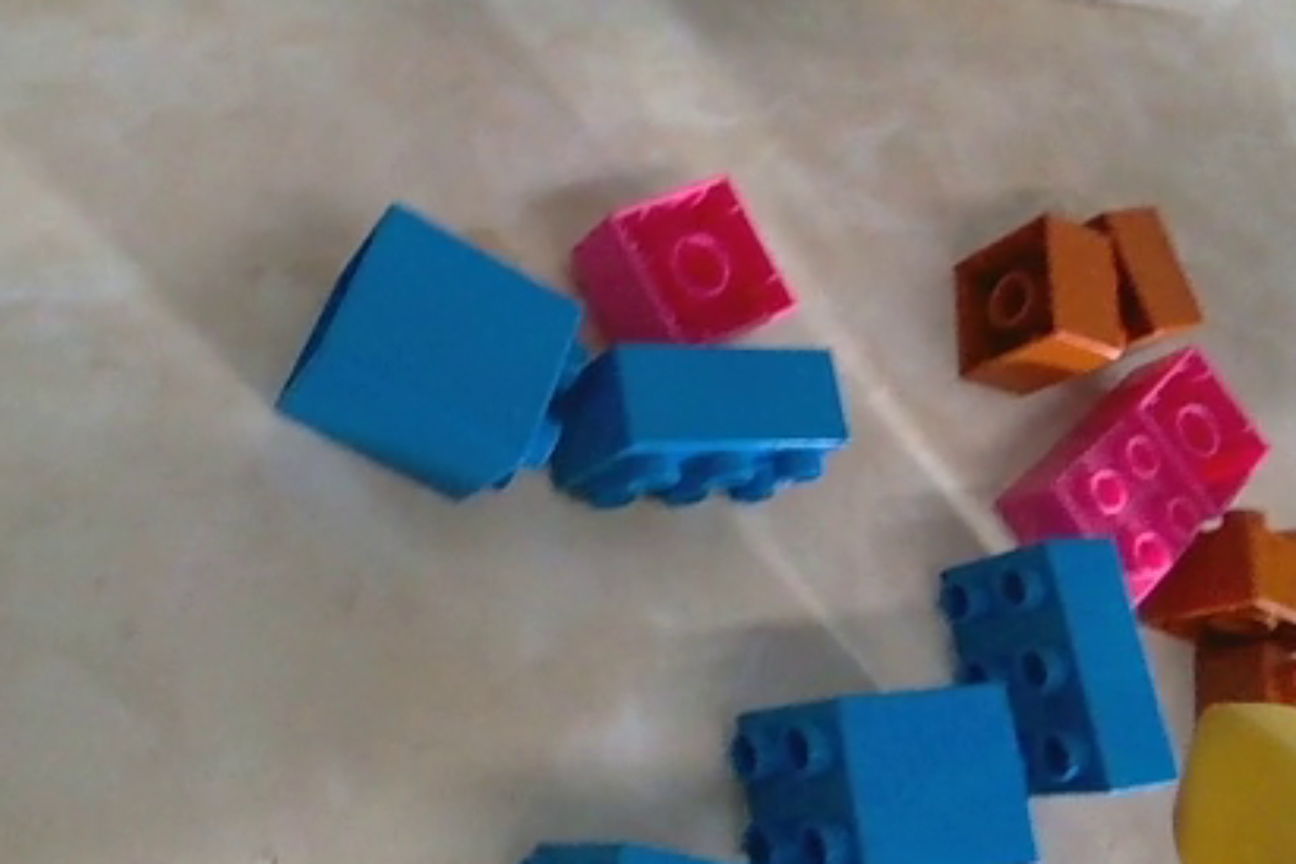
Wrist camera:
The camera sees the blue brick at [878, 789] at a depth of 8 inches.
The long blue lego at [436, 361] has a depth from the camera of 8 inches.
Going straight from the long blue lego at [436, 361] to the blue brick at [878, 789] covers 4 inches.
